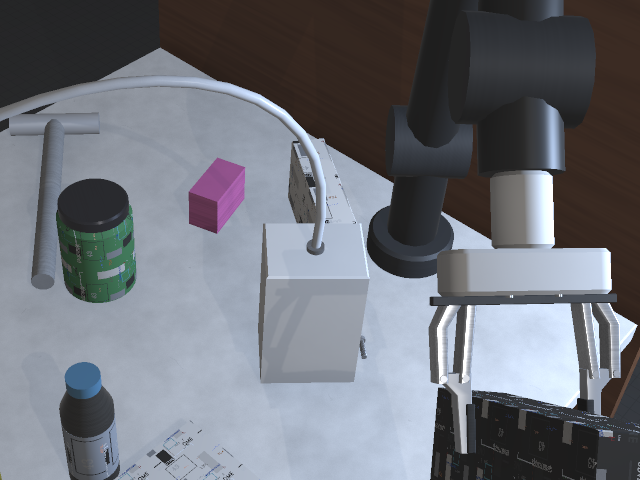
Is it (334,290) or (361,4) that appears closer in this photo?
(334,290)

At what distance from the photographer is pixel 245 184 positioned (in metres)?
1.309

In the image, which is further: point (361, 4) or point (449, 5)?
point (361, 4)

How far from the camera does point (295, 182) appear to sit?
4.081 ft

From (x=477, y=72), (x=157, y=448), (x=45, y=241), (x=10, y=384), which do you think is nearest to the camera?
(x=477, y=72)

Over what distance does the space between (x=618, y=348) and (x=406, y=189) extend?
18.56 inches

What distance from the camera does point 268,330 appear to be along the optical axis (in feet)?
3.374

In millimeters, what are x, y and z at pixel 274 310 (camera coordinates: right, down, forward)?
(-43, 67, 1009)

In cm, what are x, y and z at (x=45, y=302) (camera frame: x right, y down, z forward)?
(-29.6, 6.7, 114.5)

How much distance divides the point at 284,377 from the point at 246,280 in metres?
0.153

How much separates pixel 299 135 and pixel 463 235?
427 millimetres

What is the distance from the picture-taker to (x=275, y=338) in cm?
103.7

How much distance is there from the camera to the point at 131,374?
1082mm

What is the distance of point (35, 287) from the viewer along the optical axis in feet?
3.782

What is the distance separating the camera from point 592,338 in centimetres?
70.4

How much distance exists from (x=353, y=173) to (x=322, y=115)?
9.2 centimetres

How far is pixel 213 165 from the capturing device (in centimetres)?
125.3
